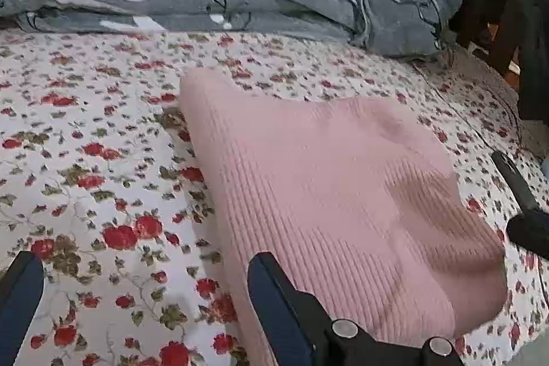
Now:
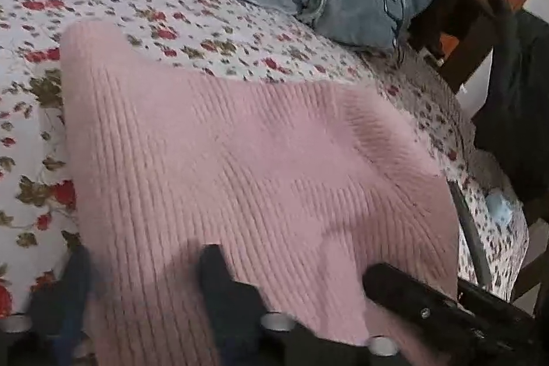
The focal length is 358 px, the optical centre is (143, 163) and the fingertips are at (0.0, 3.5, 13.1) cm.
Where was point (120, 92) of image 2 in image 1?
[220, 117]
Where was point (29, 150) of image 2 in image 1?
[163, 154]
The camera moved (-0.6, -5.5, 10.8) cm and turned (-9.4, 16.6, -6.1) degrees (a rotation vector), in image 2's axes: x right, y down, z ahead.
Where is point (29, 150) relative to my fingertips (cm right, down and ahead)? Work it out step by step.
Match in image 1: (163, 154)
Lens distortion: small
Without the rotation = (163, 154) rotated by (9.4, -16.6, 6.1) degrees = (61, 90)
Shift in y = 90 - 150 = -60 px
Pixels from centre = 90 - 163 = -73 px
Depth = (focal length * move down - pixels from centre * move ahead) / shift = (358 * (-5.5) - (-73) * 10.8) / (-60) = (-1969 - (-788.4)) / (-60) = -1180.6 / (-60) = 19.7 cm
Right of the camera: about -6.5 cm
Down from the camera: about -0.7 cm
From the fingertips = (right, down, depth) - fingertips = (-6.5, -0.7, 19.7) - (0.0, 3.5, 13.1) = (-6.5, -4.2, 6.6) cm
Would closing now pinch that exact spot? no
